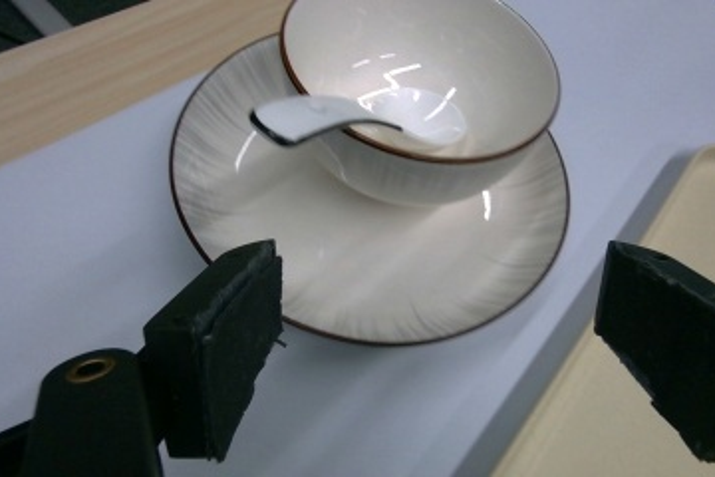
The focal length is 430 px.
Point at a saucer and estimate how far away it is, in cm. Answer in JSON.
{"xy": [406, 273], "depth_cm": 19.8}
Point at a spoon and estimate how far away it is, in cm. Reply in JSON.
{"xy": [412, 110], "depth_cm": 21.4}
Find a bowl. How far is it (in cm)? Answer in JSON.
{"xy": [376, 52], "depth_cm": 20.9}
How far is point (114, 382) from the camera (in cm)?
5.7
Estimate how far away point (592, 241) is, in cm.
23.8
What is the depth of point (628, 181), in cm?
26.7
